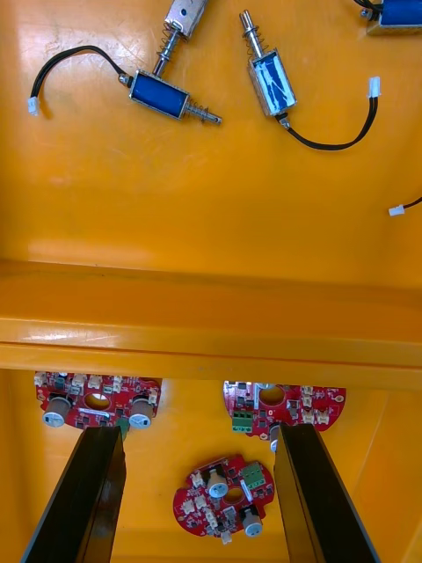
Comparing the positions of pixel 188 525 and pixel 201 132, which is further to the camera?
pixel 188 525

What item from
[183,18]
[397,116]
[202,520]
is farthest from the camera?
[202,520]

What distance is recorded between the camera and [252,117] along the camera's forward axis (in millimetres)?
200

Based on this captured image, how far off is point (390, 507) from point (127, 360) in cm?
24.7

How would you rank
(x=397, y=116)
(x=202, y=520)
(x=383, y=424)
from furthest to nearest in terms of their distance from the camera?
(x=202, y=520), (x=383, y=424), (x=397, y=116)

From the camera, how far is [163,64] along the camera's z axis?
7.09 inches

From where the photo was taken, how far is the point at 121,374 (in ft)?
0.609

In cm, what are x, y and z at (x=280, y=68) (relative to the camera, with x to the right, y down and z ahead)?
(4.1, -10.7, 18.0)

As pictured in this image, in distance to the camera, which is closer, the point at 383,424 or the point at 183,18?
the point at 183,18

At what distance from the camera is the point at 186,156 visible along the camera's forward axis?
0.679ft

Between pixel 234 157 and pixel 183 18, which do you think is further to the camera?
pixel 234 157

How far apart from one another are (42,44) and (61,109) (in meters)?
0.032

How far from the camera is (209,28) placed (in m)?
0.183

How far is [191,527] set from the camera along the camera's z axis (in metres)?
0.303

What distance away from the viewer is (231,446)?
0.956 feet

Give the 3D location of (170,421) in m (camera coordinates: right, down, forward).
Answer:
(-0.026, 0.121, 0.280)

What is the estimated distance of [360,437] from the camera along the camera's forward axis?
29.2 cm

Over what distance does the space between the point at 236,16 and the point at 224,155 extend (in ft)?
0.232

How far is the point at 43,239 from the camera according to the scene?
0.223 m

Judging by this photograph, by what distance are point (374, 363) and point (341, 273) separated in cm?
7.0

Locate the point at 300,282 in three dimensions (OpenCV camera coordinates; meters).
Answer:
(0.067, 0.007, 0.238)

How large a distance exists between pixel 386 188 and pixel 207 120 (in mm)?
120

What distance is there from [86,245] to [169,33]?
13.2cm
